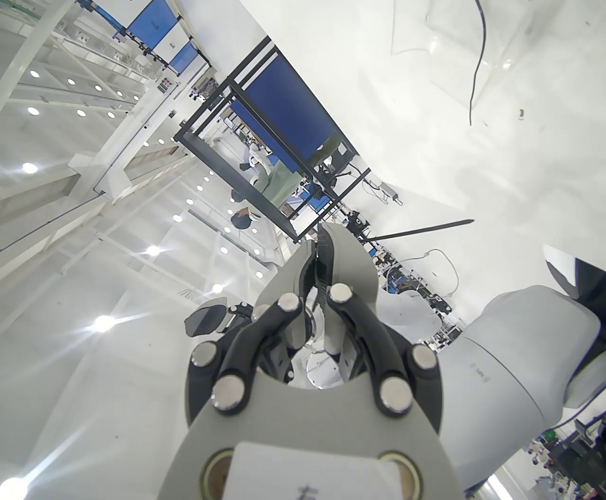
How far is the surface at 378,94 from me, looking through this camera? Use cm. 34.8 cm
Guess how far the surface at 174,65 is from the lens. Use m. 4.511 m
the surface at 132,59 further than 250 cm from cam yes
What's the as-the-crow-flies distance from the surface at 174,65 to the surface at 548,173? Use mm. 6391 mm
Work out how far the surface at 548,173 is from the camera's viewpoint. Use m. 0.213 m
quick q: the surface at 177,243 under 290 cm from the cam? no
